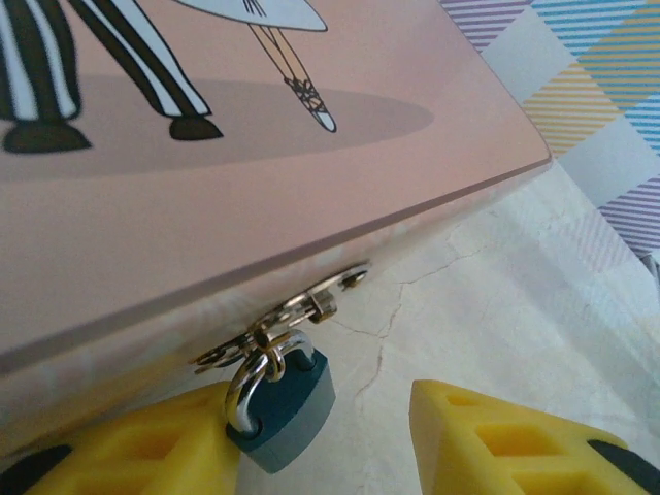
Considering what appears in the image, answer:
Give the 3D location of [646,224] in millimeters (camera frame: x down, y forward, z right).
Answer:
(-32, 524, 422)

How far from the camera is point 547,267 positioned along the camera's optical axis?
1.012 feet

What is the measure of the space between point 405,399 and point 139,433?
114 millimetres

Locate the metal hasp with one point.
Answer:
(310,310)

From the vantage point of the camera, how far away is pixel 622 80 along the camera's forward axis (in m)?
0.476

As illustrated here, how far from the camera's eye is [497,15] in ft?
1.681

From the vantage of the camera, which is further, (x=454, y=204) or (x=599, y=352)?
(x=599, y=352)

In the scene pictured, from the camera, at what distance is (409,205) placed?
2.91 inches

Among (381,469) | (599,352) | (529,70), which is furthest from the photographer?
(529,70)

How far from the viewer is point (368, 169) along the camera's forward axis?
0.071 metres

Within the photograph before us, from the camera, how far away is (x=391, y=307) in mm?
181

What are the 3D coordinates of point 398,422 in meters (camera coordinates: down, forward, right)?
(0.065, 0.151, 0.028)

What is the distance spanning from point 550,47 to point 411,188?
0.552m

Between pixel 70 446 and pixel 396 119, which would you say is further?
pixel 396 119

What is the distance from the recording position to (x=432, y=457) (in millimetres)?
77

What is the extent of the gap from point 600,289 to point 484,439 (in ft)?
1.177

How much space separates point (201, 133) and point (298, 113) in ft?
0.064

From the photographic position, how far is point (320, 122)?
0.226 feet

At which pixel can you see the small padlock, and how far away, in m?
(290, 407), 0.078 m

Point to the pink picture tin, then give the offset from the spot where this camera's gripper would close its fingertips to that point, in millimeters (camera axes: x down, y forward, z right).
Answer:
[259, 206], offset (-41, -40, -9)
